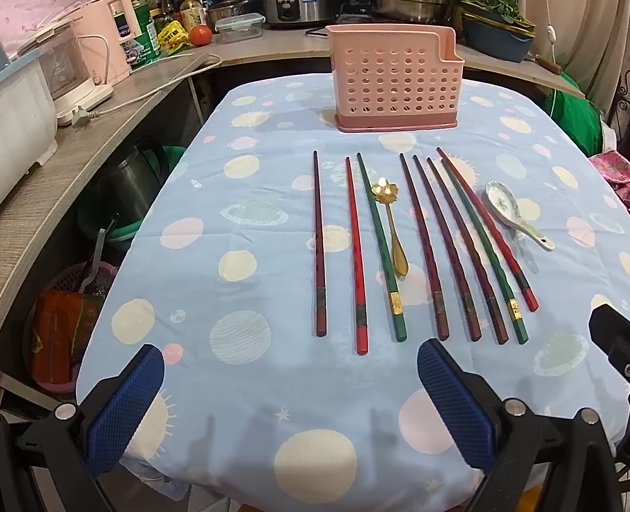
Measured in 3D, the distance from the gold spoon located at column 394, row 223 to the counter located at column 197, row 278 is 19.3 centimetres.
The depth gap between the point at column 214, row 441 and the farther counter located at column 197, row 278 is 8.9 centimetres.
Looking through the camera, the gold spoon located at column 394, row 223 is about 29.4 centimetres away.
